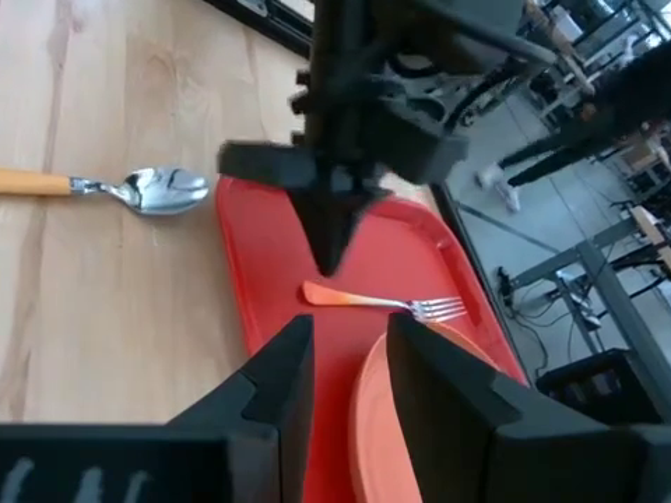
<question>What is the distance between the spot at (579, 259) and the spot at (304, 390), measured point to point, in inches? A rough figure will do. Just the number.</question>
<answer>92</answer>
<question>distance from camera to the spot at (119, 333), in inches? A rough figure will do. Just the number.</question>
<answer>10</answer>
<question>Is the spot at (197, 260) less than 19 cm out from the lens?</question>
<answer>No.</answer>
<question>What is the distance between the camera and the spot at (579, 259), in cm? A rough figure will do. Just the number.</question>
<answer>213</answer>
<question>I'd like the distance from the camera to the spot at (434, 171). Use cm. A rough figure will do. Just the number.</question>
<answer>27</answer>
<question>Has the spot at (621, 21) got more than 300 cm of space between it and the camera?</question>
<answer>Yes.</answer>
